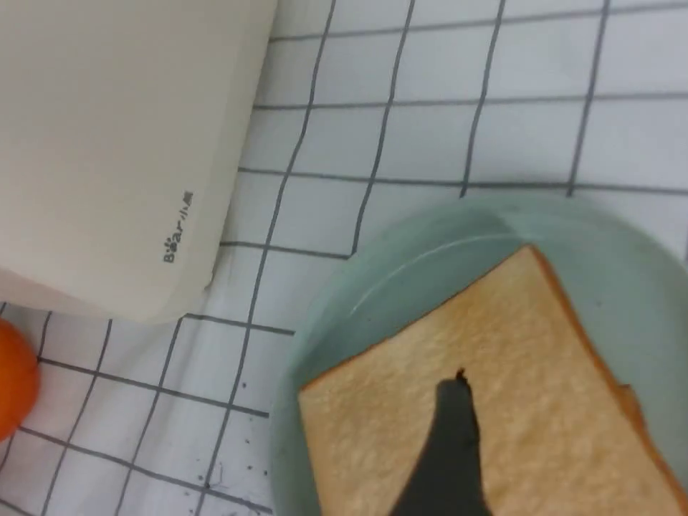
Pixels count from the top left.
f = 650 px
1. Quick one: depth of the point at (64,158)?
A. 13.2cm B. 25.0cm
B. 25.0cm
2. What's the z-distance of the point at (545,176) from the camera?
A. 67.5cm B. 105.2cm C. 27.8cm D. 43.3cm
C. 27.8cm
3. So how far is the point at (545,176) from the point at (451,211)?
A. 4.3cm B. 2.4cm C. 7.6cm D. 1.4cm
A. 4.3cm
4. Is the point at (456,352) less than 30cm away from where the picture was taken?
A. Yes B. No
A. Yes
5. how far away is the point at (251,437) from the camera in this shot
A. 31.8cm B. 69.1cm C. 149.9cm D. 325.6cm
A. 31.8cm
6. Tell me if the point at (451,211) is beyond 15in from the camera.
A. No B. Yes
A. No
